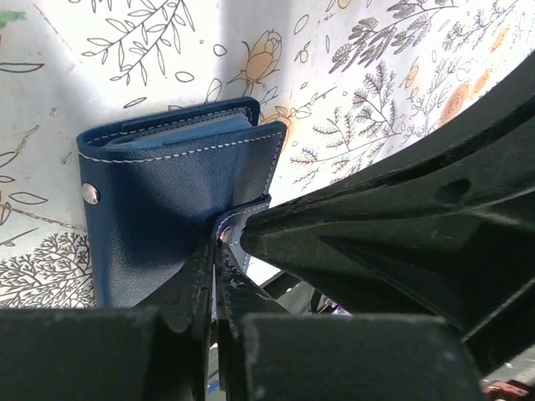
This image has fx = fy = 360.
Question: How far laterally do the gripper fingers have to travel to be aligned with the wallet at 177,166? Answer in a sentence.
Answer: Measured sideways from the fingers, the position of the wallet at 177,166 is 10 mm to the left.

